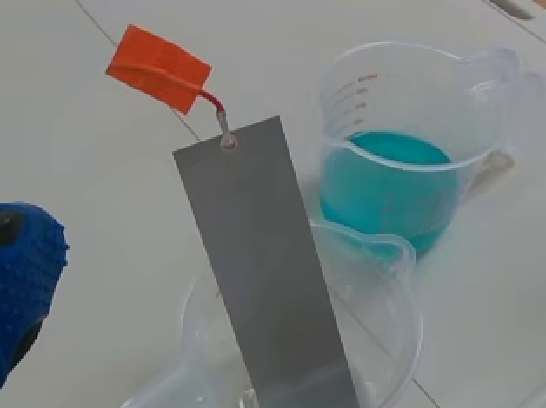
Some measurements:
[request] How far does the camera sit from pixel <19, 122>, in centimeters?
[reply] The camera is 44.7 cm from pixel <19, 122>.
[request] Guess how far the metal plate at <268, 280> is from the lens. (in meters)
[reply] It's 0.285 m away.
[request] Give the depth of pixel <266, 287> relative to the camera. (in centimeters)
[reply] The depth is 28.5 cm.
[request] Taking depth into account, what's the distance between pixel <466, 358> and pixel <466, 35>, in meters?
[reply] It's about 0.260 m.
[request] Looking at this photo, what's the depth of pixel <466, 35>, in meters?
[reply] It's about 0.501 m away.
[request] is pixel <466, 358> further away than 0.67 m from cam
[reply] No
